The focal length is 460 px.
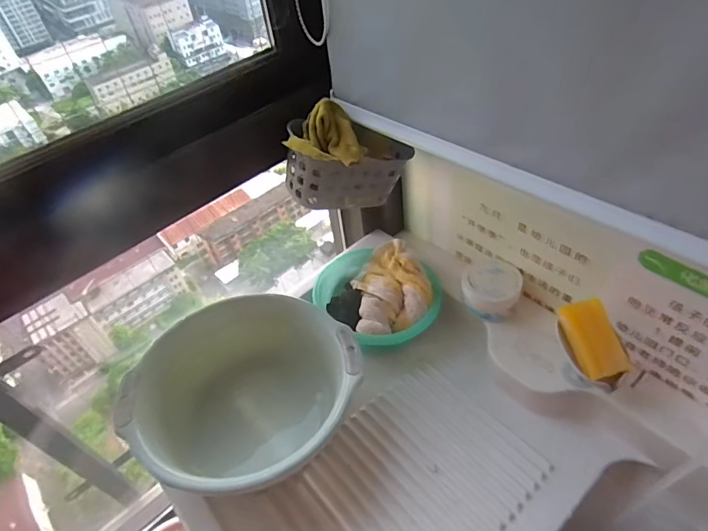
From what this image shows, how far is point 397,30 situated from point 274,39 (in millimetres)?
233

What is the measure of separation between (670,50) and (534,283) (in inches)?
16.73

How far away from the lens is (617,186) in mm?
459

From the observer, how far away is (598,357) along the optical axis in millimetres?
634

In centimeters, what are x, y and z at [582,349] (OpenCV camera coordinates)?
(31.5, 11.6, 63.5)

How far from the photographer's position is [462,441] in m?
0.688

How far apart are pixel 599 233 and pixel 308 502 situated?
534mm

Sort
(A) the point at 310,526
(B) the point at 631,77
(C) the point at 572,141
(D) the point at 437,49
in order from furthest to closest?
(A) the point at 310,526 → (D) the point at 437,49 → (C) the point at 572,141 → (B) the point at 631,77

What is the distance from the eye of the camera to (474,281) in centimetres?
76.7

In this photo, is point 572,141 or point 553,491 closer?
point 572,141

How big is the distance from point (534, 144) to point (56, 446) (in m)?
1.256

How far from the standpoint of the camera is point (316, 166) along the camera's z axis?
2.169ft

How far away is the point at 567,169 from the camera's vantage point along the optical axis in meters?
0.493

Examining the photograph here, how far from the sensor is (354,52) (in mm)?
606

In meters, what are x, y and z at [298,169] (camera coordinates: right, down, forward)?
(-0.082, -0.142, 0.682)

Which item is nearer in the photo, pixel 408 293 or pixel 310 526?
pixel 310 526

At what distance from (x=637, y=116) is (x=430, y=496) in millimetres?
524

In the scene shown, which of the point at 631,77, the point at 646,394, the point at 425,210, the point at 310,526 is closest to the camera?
the point at 631,77

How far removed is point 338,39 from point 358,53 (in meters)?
0.037

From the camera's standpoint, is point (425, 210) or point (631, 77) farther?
point (425, 210)

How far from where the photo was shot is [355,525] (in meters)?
0.609

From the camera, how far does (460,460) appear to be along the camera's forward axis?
26.22 inches

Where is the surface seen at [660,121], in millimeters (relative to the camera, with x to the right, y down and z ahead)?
(278, -130, 417)
